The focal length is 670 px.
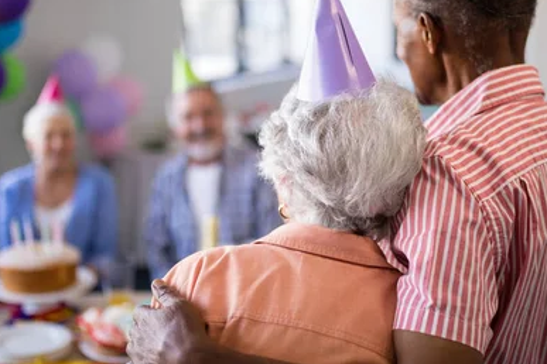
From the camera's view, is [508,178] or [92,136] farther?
[92,136]

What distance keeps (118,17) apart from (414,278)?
4.29 metres

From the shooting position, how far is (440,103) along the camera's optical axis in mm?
1136

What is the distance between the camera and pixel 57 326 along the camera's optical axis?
1759 mm

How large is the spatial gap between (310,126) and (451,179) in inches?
7.9

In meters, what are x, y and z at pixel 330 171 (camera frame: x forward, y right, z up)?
(0.88, 0.07, 0.01)

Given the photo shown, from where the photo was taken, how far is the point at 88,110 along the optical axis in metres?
3.96

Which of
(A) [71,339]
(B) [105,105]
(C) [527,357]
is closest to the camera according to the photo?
(C) [527,357]

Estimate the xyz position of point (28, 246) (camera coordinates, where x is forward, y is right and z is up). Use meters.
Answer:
(1.89, -0.69, -0.18)

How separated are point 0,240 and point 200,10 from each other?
4.22m

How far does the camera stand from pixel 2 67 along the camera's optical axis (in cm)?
297

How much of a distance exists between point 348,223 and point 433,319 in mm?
181

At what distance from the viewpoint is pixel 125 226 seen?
462 centimetres

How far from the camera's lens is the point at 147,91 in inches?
203

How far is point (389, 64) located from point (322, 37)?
12504mm

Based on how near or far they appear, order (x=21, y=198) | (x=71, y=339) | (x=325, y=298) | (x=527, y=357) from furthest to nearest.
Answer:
(x=21, y=198) → (x=71, y=339) → (x=527, y=357) → (x=325, y=298)

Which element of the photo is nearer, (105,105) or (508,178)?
(508,178)

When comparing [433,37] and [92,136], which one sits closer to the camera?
[433,37]

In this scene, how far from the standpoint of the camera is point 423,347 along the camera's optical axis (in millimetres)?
810

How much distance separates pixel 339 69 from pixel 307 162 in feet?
0.47

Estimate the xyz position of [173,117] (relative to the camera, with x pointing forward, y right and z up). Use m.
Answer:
(2.94, -0.44, 0.29)

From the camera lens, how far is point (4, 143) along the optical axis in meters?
3.78

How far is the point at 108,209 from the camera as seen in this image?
9.07 ft
